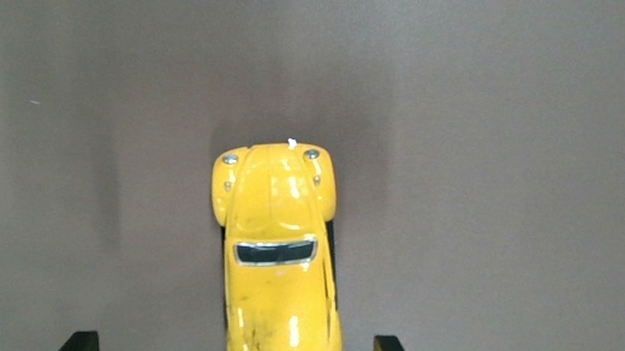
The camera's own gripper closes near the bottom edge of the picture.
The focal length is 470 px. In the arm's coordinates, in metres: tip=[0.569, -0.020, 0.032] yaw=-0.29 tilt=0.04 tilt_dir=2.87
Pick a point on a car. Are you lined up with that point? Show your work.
Car: pixel (278, 269)
Going straight down, the gripper lands at: (240, 344)
Gap right in the image ≈ 0.014 m
Gap up in the image ≈ 0.028 m
Image right, in the arm's axes = (cos(yaw), sin(yaw)) = (cos(-0.29), sin(-0.29)) = (0.958, -0.286)
Image up, in the arm's axes = (-sin(yaw), cos(yaw)) = (0.286, 0.958)
Move = gap right * image right + gap up * image up = 0.014 * (0.958, -0.286) + 0.028 * (0.286, 0.958) = (0.021, 0.023) m
New position = tip + move = (0.569, -0.020) + (0.021, 0.023) = (0.590, 0.003) m
Distance to move = sqrt(0.021^2 + 0.023^2) = 0.031 m
Lined up (within 0.02 m)? 0.031 >= 0.02, so no
